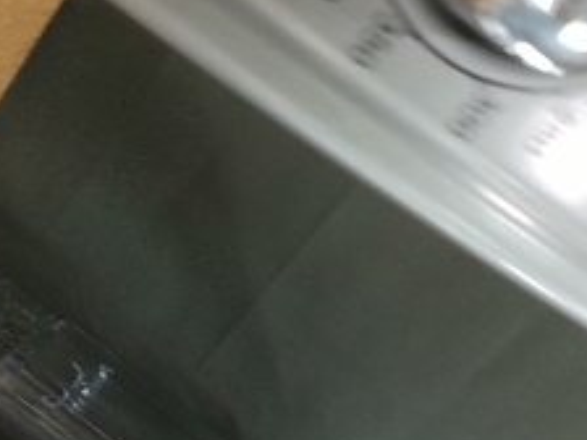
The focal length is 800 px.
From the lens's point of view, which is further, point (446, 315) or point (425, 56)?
point (446, 315)

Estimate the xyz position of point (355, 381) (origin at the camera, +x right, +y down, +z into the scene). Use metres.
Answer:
(0.038, 0.098, 0.490)

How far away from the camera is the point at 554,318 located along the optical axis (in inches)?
17.22

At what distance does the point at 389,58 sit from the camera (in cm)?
8.8

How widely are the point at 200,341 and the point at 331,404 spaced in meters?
0.09

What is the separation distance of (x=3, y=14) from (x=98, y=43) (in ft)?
0.21

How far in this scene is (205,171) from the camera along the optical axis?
0.47 meters

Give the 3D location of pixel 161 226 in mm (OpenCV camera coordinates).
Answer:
(-80, 4, 488)

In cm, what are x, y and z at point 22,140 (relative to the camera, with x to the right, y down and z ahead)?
(-16.2, -4.8, 48.7)

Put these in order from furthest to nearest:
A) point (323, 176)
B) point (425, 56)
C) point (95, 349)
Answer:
1. point (95, 349)
2. point (323, 176)
3. point (425, 56)

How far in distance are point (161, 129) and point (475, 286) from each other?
20.1 cm

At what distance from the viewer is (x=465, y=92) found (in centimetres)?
8.9

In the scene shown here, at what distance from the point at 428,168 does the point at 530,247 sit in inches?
0.67

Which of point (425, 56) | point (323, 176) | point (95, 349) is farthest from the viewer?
point (95, 349)

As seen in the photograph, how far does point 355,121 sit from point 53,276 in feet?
1.50

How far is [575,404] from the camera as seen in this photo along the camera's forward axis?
448 millimetres

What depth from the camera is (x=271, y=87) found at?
9.1cm

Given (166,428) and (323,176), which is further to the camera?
(166,428)

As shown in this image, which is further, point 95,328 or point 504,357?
point 95,328

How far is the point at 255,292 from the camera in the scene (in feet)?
1.60

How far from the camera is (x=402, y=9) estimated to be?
8.5 cm

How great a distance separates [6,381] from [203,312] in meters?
0.12

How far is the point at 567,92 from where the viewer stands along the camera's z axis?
8.8 centimetres
